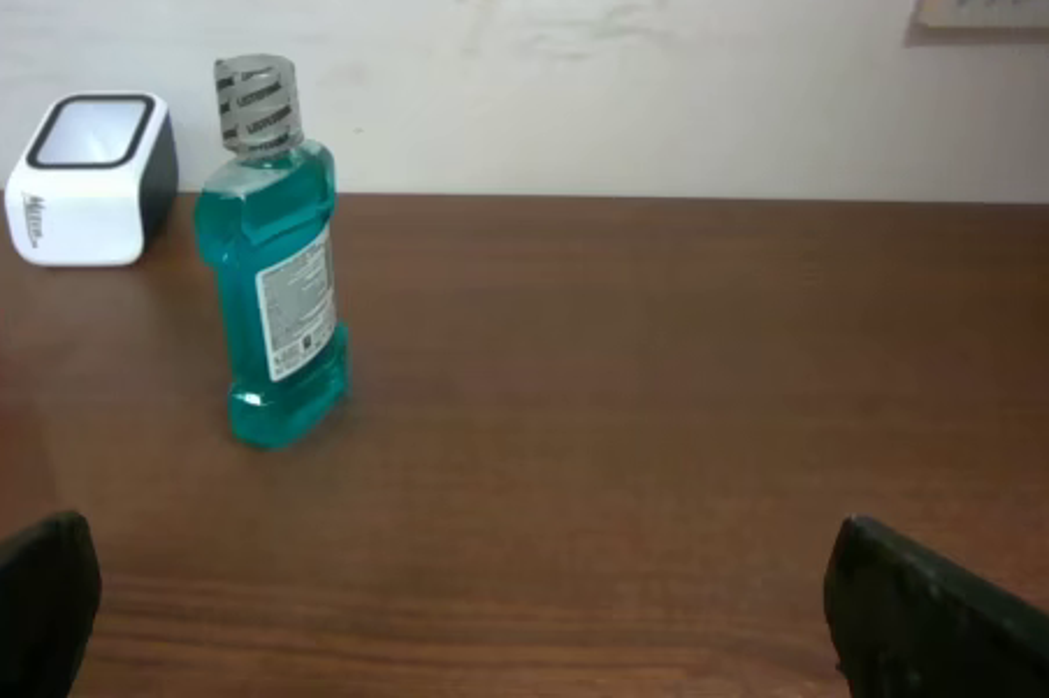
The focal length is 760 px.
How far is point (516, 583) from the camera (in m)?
0.294
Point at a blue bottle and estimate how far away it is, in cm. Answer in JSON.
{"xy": [265, 207], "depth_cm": 30.1}
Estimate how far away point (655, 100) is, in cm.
59.0
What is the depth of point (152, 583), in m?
0.292
